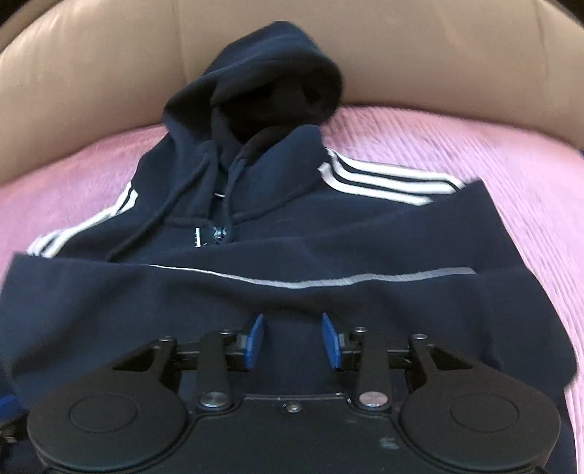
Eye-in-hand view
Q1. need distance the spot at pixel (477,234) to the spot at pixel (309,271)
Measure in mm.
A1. 141 millimetres

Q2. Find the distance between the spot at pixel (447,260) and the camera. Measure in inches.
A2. 7 inches

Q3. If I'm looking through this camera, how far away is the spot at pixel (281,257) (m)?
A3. 0.18 metres

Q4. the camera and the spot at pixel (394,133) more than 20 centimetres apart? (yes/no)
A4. yes

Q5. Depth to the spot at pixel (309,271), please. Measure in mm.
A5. 172 millimetres

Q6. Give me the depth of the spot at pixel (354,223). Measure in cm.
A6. 20 centimetres

